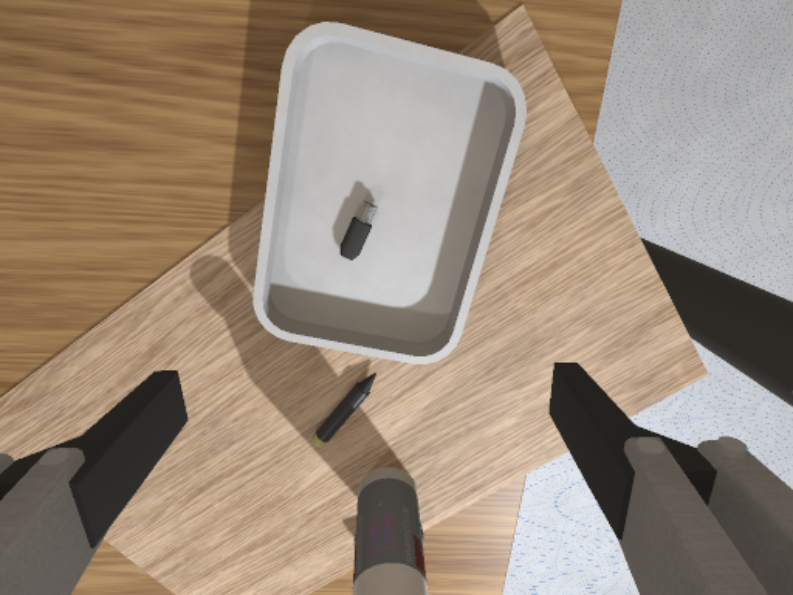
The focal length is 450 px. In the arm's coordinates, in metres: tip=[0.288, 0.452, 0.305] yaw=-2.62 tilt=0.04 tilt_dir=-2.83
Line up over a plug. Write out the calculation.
Plug: at (358, 231)
Spot straight below the gripper: (373, 217)
Offset right in the image ~ -0.013 m
Offset up in the image ~ -0.008 m
Image right, in the arm's axes = (cos(yaw), sin(yaw)) = (cos(-2.62), sin(-2.62)) = (-0.867, -0.498)
Image up, in the arm's axes = (-sin(yaw), cos(yaw)) = (0.498, -0.867)
Move = offset right * image right + offset up * image up = -0.013 * (-0.867, -0.498) + (-0.008) * (0.498, -0.867) = (0.007, 0.013) m
Goal = tip + move = (0.288, 0.452) + (0.007, 0.013) = (0.295, 0.465) m
Length of the move = sqrt(0.007**2 + 0.013**2) = 0.015 m
Already lined up (within 0.02 m)? 0.015 < 0.02, so yes
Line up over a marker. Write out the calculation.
Marker: at (343, 412)
Spot straight below the gripper: (373, 217)
Offset right in the image ~ -0.035 m
Offset up in the image ~ -0.174 m
Image right, in the arm's axes = (cos(yaw), sin(yaw)) = (cos(-2.62), sin(-2.62)) = (-0.867, -0.498)
Image up, in the arm's axes = (-sin(yaw), cos(yaw)) = (0.498, -0.867)
Move = offset right * image right + offset up * image up = -0.035 * (-0.867, -0.498) + (-0.174) * (0.498, -0.867) = (-0.056, 0.168) m
Goal = tip + move = (0.288, 0.452) + (-0.056, 0.168) = (0.232, 0.620) m
Length of the move = sqrt((-0.056)**2 + 0.168**2) = 0.177 m
Already lined up (within 0.02 m)? 0.177 >= 0.02, so no
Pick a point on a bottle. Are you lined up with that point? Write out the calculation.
Bottle: at (389, 536)
Spot straight below the gripper: (373, 217)
Offset right in the image ~ 0.002 m
Offset up in the image ~ -0.251 m
Image right, in the arm's axes = (cos(yaw), sin(yaw)) = (cos(-2.62), sin(-2.62)) = (-0.867, -0.498)
Image up, in the arm's axes = (-sin(yaw), cos(yaw)) = (0.498, -0.867)
Move = offset right * image right + offset up * image up = 0.002 * (-0.867, -0.498) + (-0.251) * (0.498, -0.867) = (-0.127, 0.217) m
Goal = tip + move = (0.288, 0.452) + (-0.127, 0.217) = (0.161, 0.669) m
Length of the move = sqrt((-0.127)**2 + 0.217**2) = 0.251 m
Lined up (within 0.02 m)? 0.251 >= 0.02, so no
